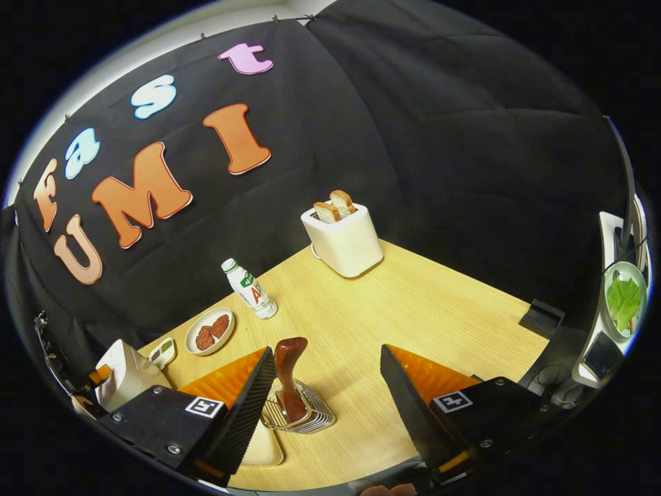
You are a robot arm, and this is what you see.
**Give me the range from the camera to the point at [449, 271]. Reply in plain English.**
Seen from the camera, the point at [449, 271] lies at a depth of 41.3 centimetres.

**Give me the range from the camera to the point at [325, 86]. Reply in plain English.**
Seen from the camera, the point at [325, 86] lies at a depth of 65.8 centimetres.

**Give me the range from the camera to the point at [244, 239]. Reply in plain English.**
Seen from the camera, the point at [244, 239] lies at a depth of 75.7 centimetres.

